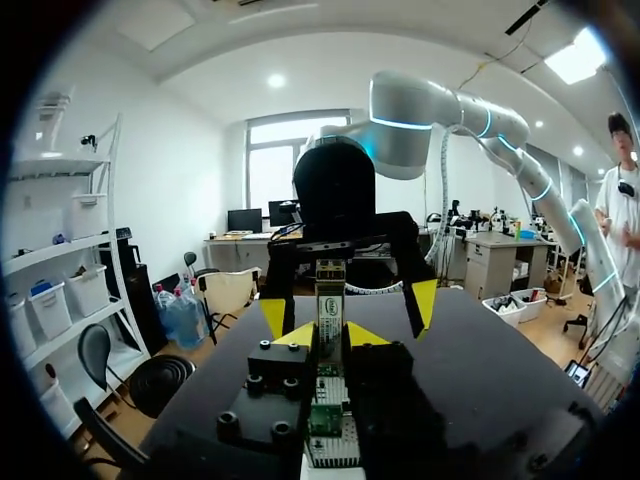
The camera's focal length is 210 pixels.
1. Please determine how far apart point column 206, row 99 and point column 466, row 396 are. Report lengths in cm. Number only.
326.7
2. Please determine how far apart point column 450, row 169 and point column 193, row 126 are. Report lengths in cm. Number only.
367.8
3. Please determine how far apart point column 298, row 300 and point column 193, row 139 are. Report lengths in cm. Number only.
275.0
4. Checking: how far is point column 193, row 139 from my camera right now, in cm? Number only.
210.2
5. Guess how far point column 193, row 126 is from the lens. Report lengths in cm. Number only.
203.0
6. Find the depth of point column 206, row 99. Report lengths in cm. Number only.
189.9
